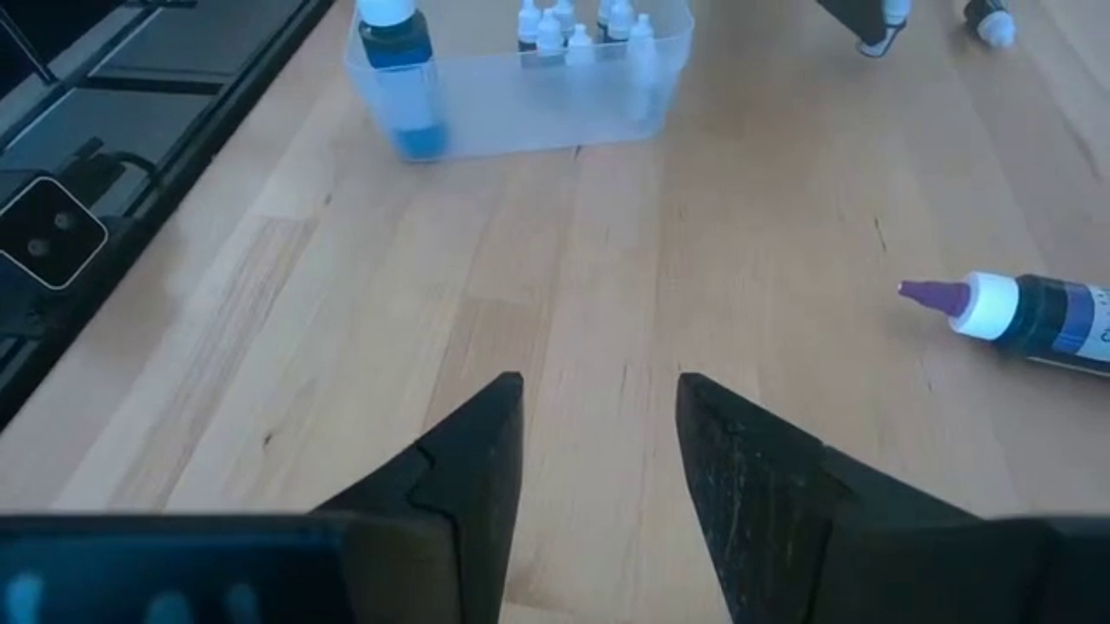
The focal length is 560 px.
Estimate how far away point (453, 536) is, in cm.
6.1
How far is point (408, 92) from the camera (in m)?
0.297
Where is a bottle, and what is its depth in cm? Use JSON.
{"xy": [1038, 314], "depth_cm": 22.2}
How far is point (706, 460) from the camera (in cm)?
8.9
